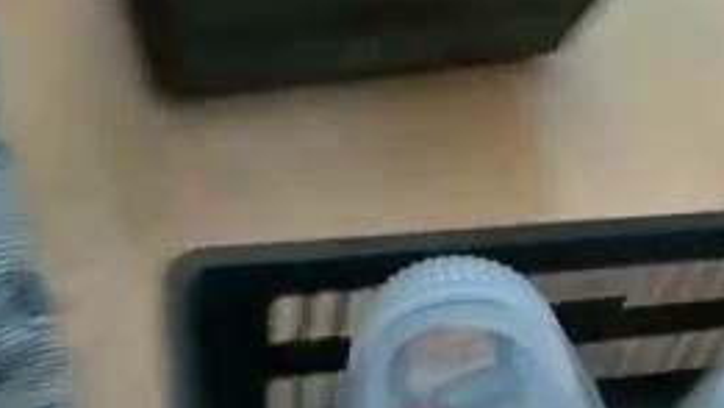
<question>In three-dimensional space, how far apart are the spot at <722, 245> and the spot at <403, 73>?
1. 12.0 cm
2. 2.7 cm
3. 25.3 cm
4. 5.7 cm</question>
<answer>1</answer>
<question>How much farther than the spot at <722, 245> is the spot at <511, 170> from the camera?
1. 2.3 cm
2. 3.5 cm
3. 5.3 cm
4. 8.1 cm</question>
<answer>4</answer>
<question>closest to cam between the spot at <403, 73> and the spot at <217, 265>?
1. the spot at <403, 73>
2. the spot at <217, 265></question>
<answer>2</answer>
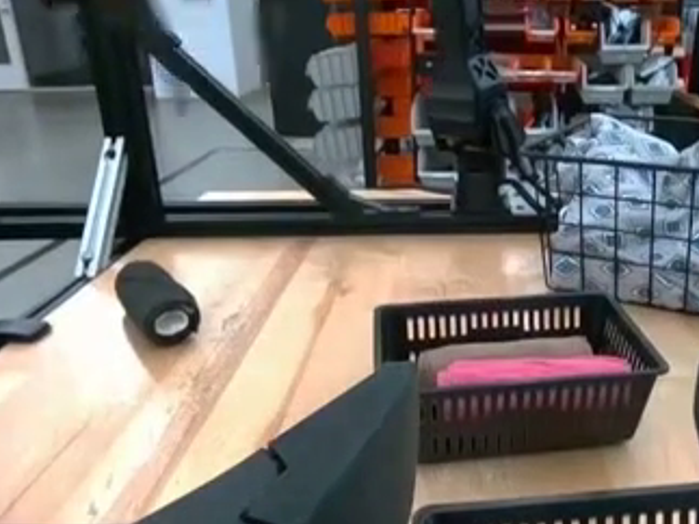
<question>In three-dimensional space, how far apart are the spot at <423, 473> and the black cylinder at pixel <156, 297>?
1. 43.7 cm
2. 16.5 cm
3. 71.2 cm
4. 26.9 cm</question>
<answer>4</answer>
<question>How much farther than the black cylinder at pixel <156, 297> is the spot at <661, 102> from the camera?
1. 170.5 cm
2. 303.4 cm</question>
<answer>1</answer>
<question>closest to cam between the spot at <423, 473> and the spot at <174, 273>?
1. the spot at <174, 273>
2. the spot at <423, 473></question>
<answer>2</answer>
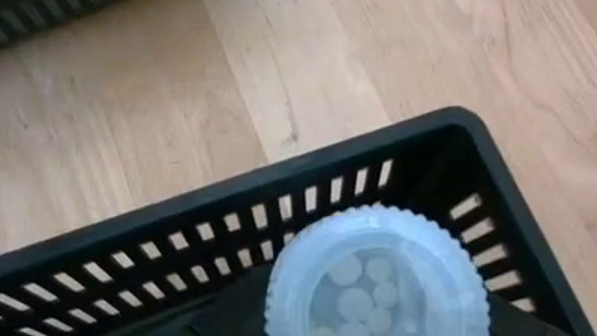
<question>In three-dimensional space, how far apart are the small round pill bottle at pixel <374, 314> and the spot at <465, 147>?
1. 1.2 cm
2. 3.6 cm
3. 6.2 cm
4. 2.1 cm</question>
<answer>3</answer>
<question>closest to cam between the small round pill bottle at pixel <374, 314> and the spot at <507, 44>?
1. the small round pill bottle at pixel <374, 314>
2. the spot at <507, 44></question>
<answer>1</answer>
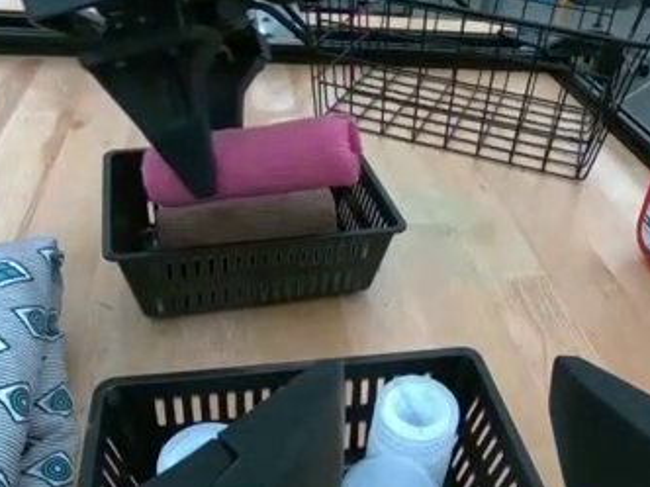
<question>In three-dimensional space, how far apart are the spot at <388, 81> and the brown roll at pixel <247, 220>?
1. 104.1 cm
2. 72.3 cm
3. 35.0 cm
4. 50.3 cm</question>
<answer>3</answer>
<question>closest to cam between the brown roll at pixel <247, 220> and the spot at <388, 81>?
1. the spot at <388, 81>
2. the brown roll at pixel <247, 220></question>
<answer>2</answer>
